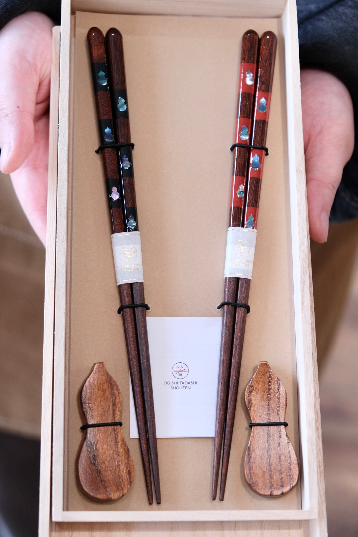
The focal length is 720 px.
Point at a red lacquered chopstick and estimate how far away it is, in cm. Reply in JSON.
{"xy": [248, 225], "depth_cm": 34.9}
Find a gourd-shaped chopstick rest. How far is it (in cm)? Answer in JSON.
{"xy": [103, 439], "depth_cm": 32.3}
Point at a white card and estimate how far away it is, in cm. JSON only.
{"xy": [183, 376], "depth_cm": 34.0}
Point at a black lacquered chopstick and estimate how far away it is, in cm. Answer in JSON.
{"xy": [131, 224], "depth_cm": 34.5}
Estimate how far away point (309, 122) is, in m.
0.429
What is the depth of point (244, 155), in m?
0.358
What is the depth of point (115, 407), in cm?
32.8
